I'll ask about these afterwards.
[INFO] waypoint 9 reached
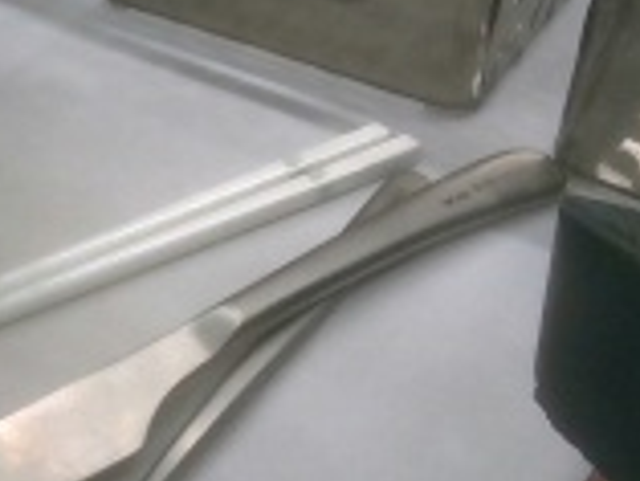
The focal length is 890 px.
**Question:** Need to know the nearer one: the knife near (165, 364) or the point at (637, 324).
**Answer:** The point at (637, 324).

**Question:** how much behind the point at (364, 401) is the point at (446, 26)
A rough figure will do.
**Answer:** Around 2 inches.

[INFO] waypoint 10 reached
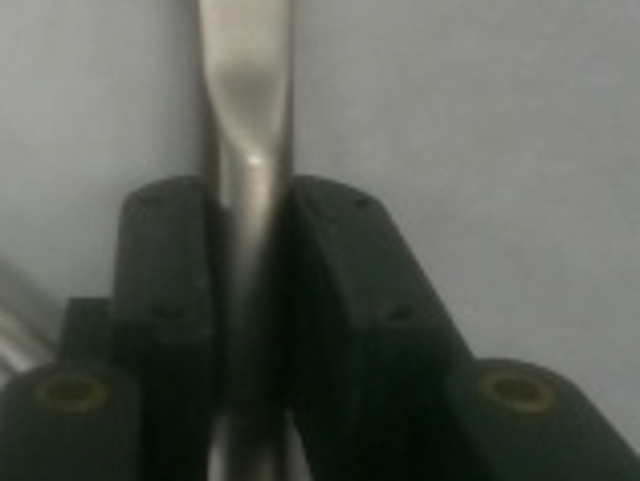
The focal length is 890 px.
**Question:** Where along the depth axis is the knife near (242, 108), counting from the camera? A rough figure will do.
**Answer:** Around 4 inches.

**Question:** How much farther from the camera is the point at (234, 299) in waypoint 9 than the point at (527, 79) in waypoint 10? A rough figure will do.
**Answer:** 4 inches.

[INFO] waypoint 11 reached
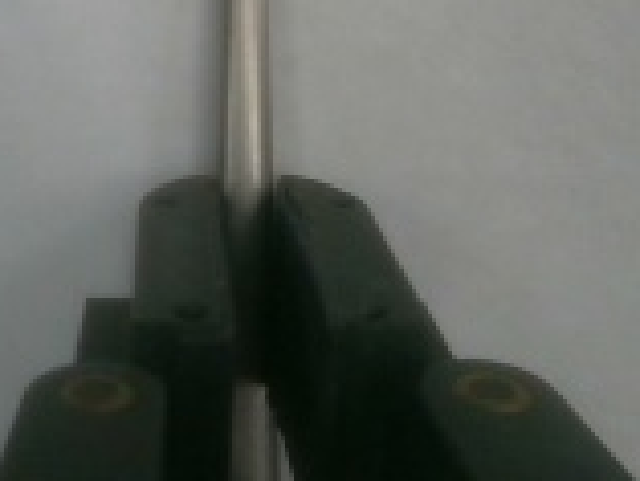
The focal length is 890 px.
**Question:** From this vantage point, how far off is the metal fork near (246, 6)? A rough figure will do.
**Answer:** Around 4 inches.

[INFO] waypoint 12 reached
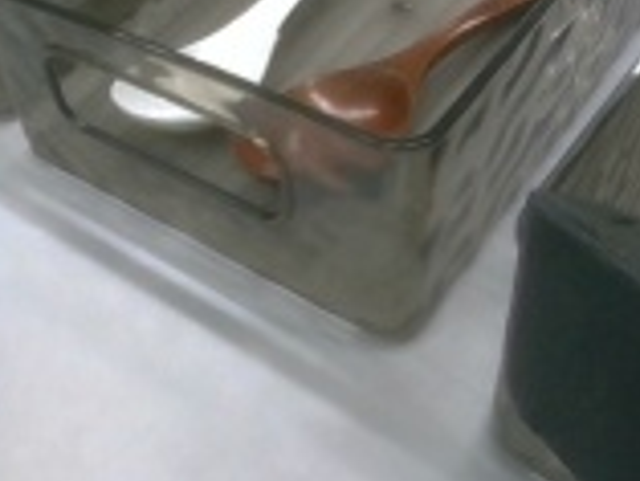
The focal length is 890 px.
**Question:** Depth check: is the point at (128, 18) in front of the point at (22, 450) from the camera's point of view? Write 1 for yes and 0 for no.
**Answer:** 0

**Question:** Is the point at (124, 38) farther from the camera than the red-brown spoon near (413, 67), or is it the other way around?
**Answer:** The red-brown spoon near (413, 67).

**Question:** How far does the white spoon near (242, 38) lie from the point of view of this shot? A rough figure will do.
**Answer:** Around 12 inches.

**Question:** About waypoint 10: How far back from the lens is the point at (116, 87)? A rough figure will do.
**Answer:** Around 4 inches.

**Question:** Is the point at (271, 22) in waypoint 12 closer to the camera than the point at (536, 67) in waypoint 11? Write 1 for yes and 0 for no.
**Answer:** 0

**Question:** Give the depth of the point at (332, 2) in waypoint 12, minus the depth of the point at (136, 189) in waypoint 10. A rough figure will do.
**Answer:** 9 inches.

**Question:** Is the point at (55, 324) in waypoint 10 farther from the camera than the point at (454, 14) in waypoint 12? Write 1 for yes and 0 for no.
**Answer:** 0

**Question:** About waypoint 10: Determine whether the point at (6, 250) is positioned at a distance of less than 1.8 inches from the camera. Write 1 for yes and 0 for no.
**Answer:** 0

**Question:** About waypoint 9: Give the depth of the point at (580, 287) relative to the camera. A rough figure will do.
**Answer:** Around 4 inches.

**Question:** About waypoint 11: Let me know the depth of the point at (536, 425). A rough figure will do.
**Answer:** Around 3 inches.

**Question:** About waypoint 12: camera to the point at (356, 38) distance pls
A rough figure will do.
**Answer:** Around 13 inches.

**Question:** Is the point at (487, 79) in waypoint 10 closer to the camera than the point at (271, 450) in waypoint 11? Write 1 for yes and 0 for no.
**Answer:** 0

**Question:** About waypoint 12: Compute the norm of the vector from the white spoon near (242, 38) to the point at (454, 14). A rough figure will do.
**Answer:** Around 3 inches.

